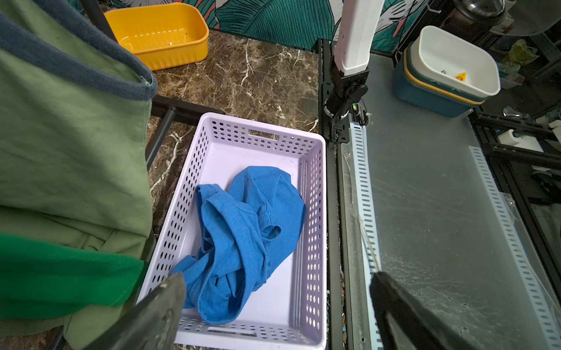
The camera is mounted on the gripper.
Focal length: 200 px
Depth aside, aligning with the basket located at 281,320 needs a move of ten millimetres right and two hundred eighty millimetres down.
In this image, the depth of the basket located at 281,320 is roughly three hundred thirty-seven millimetres.
